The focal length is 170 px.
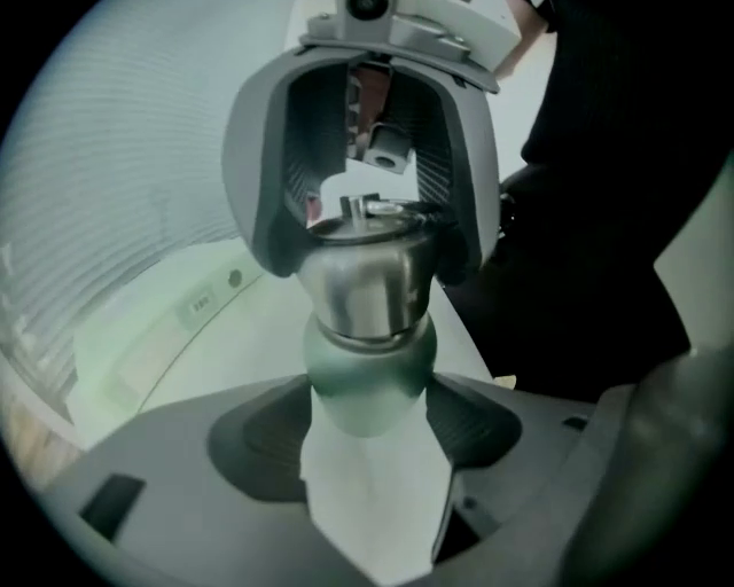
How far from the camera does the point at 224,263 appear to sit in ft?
0.68

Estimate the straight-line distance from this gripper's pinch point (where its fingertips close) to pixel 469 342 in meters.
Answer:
0.14

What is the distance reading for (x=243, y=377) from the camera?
0.447 feet

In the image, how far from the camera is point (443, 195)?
0.232 feet

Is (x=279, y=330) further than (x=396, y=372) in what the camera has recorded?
Yes

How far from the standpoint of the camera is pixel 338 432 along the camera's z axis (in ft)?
0.35

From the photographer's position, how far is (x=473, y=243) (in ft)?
0.20

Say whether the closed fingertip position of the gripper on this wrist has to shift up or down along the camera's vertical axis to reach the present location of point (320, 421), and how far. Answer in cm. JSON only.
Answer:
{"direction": "down", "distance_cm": 4.7}

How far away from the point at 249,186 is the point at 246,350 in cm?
17.9

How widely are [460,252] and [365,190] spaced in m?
0.83

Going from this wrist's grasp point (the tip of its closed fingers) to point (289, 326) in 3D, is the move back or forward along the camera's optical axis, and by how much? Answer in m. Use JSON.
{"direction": "forward", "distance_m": 0.087}

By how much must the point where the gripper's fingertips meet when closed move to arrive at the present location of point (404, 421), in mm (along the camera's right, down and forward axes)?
(21, 48, 6)

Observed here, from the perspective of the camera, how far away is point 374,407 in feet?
0.20

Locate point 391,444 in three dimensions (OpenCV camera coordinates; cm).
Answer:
(1.7, 11.1, 10.1)

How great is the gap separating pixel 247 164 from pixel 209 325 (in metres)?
0.23

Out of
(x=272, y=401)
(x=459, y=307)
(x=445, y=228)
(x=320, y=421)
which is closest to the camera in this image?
(x=272, y=401)

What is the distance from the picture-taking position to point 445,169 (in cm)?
6.4

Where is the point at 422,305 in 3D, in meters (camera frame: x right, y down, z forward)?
(0.017, 0.004, 0.053)

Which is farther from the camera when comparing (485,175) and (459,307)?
(459,307)

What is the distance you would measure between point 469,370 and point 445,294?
14.0 cm

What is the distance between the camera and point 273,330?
0.19 meters

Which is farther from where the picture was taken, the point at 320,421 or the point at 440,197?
the point at 320,421

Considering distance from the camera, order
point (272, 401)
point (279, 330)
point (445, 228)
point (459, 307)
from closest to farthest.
point (272, 401), point (445, 228), point (279, 330), point (459, 307)

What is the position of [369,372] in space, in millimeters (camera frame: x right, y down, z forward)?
(1, 26, 54)

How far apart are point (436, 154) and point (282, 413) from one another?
13.0 cm

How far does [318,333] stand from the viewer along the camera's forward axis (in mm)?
59

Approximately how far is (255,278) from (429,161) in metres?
0.30
